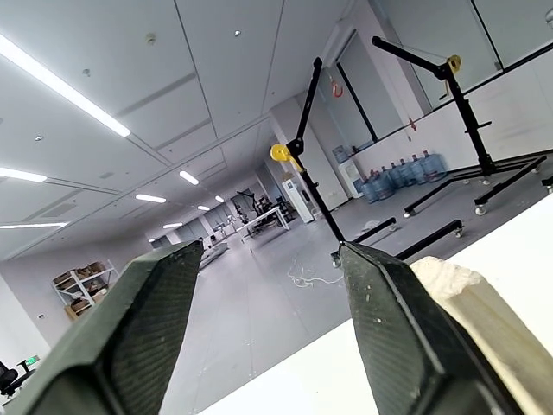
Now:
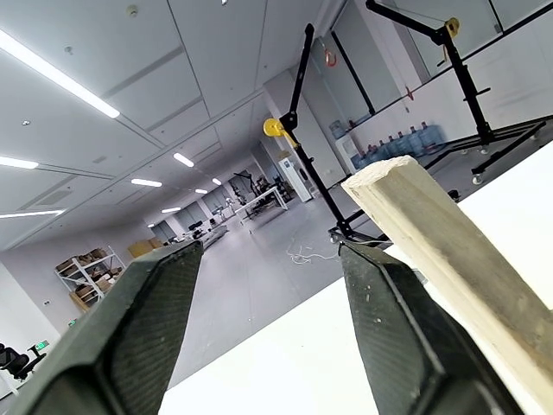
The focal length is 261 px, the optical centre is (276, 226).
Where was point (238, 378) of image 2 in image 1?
out of view
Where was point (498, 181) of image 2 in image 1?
[509, 225]
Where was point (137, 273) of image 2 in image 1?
on the gripper
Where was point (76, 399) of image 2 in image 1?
on the gripper
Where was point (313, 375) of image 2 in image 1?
out of view
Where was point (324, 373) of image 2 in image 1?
out of view
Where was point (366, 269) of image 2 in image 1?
on the gripper
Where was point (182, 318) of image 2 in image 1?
on the gripper
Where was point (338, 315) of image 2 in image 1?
[353, 359]
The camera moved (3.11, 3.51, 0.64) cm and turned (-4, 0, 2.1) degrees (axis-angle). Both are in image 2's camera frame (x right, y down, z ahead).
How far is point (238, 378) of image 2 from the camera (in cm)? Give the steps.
In image 1: out of view, so can't triangulate
Depth by eye ≈ 44.5 cm
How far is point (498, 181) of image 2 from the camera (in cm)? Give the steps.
In image 1: (509, 225)
Lens distortion: small
Corrected for the turn = (509, 225) rotated by (4, 0, -2.1) degrees = (509, 198)
Parallax in y = 198 - 181 = 17 px
Pixels from centre = 198 - 226 = -28 px
Depth = (focal length · move down - pixels from centre · move ahead) / parallax = (261 · 3.51 - (-28) · 0.64) / 17 = (916.11 - (-17.92)) / 17 = 934.03 / 17 = 54.9 cm
